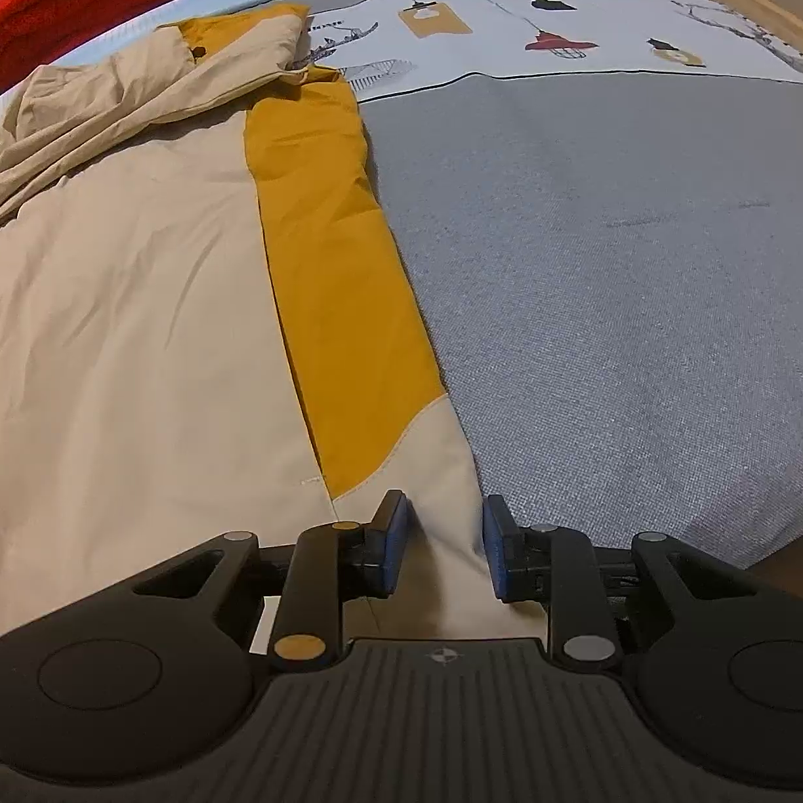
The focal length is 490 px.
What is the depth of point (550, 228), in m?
0.243
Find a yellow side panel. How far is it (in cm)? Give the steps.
Position in the image: (345, 292)
Opposite edges: (275, 299), (400, 262)
Apparent size = √((400 − 275)² + (299 − 262)²) = 130 px
Real size ≈ 5.8 cm
Depth = focal length × real size / apparent size = 490 × 5.8 / 130 = 21.9 cm
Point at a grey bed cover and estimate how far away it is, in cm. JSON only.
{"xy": [679, 277], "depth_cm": 22.5}
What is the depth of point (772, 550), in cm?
15.8
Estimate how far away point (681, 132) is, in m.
0.300
